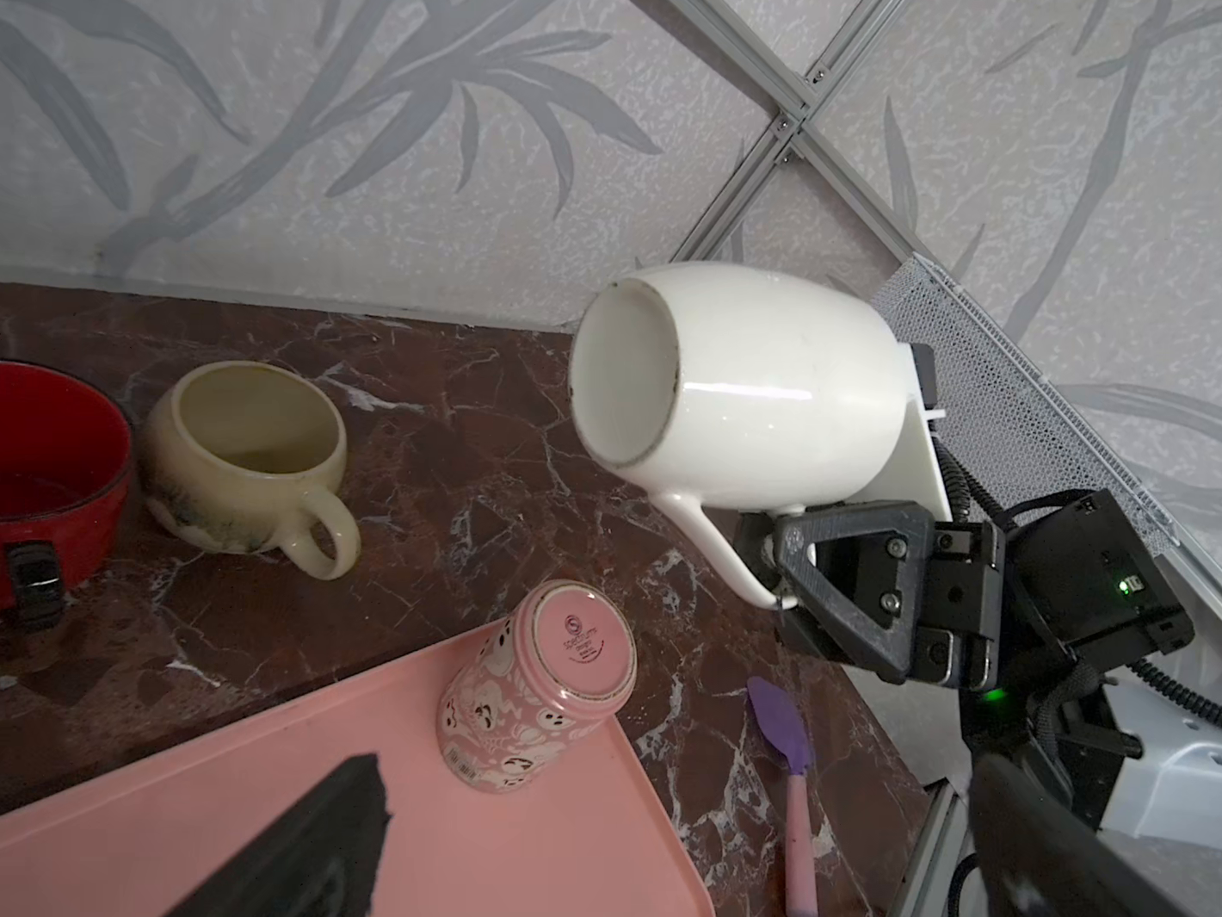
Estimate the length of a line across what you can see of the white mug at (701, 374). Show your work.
Physical size ≈ 11.0 cm
Edge pixels: (596, 297), (858, 490)
Apparent size = √((858 - 596)² + (490 - 297)²) = 325 px
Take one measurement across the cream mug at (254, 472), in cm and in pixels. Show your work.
Physical size ≈ 11.0 cm
Edge pixels: (235, 553), (280, 369)
Apparent size = √((280 - 235)² + (553 - 369)²) = 189 px
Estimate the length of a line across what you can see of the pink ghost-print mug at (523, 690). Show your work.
Physical size ≈ 14.0 cm
Edge pixels: (441, 755), (620, 615)
Apparent size = √((620 - 441)² + (755 - 615)²) = 227 px
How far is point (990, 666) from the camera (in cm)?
22.8
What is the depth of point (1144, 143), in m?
0.57
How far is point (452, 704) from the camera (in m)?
0.37
